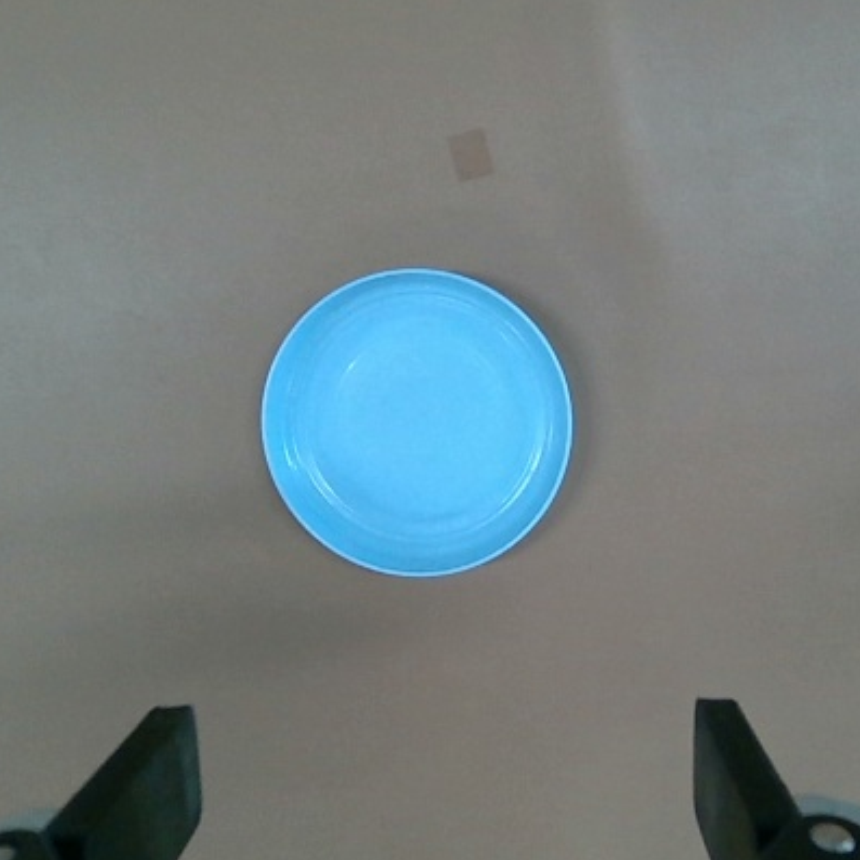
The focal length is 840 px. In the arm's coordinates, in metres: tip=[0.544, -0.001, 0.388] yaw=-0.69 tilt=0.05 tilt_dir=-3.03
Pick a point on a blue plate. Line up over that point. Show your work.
Blue plate: at (417, 412)
Where the gripper would land: (508, 422)
Gap right in the image ≈ -0.060 m
Gap up in the image ≈ 0.008 m
Image right, in the arm's axes = (cos(yaw), sin(yaw)) = (cos(-0.69), sin(-0.69)) = (0.771, -0.637)
Image up, in the arm's axes = (-sin(yaw), cos(yaw)) = (0.637, 0.771)
Move = gap right × image right + gap up × image up = -0.060 × (0.771, -0.637) + 0.008 × (0.637, 0.771) = (-0.041, 0.044) m
New position = tip + move = (0.544, -0.001) + (-0.041, 0.044) = (0.503, 0.043) m
Length of the move = √((-0.041)² + 0.044²) = 0.060 m
Lined up to begin with (within 0.02 m)? 0.060 ≥ 0.02, so no
